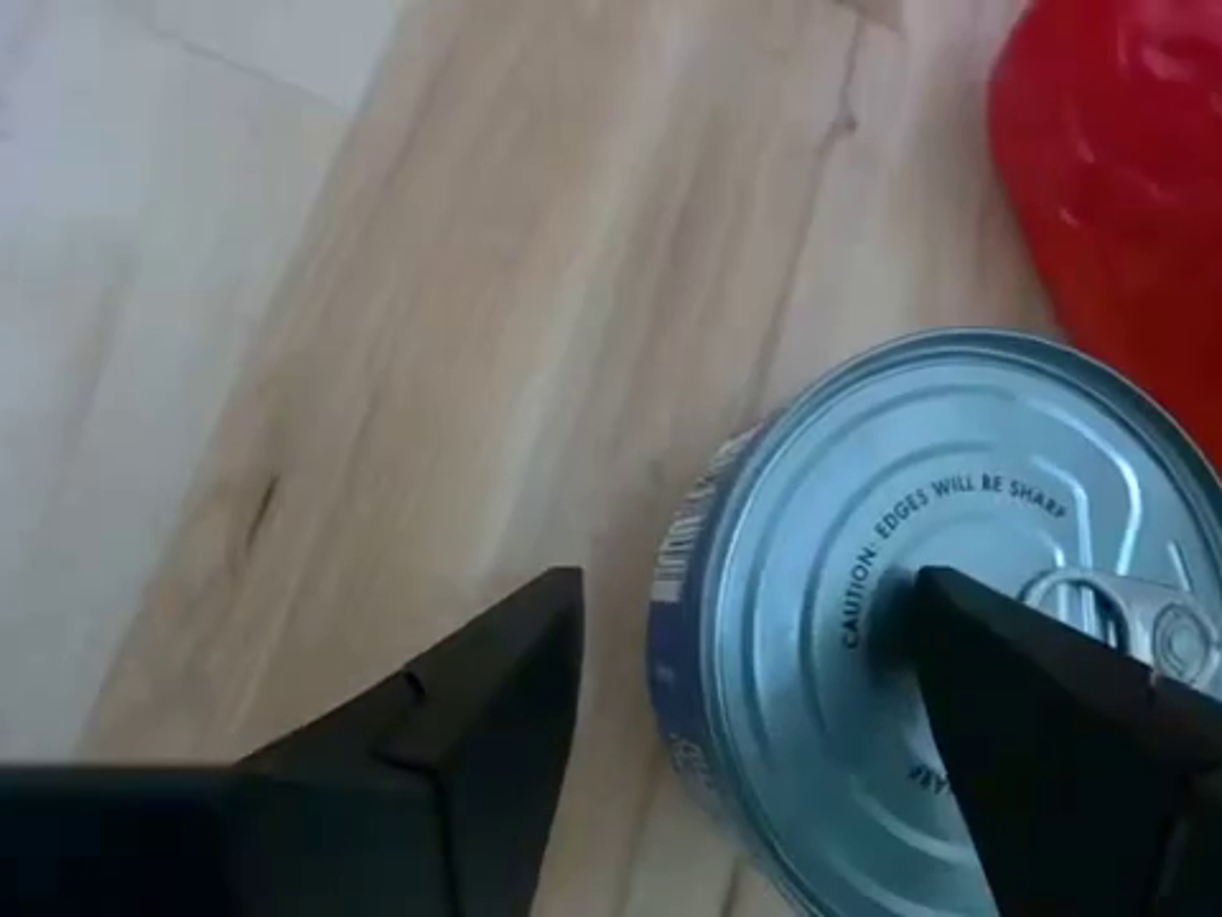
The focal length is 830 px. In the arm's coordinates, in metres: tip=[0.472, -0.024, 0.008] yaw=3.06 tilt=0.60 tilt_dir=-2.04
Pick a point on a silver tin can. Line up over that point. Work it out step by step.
Silver tin can: pixel (874, 510)
Where the gripper would land: (750, 604)
Offset right in the image ≈ 0.014 m
Offset up in the image ≈ 0.011 m
Image right, in the arm's axes = (cos(yaw), sin(yaw)) = (cos(3.06), sin(3.06)) = (-0.997, 0.082)
Image up, in the arm's axes = (-sin(yaw), cos(yaw)) = (-0.082, -0.997)
Move = offset right · image right + offset up · image up = 0.014 · (-0.997, 0.082) + 0.011 · (-0.082, -0.997) = (-0.015, -0.010) m
Target = tip + move = (0.472, -0.024) + (-0.015, -0.010) = (0.457, -0.034) m
Length of the move = √((-0.015)² + (-0.010)²) = 0.018 m
Lined up to begin with (within 0.02 m)? 0.018 < 0.02, so yes
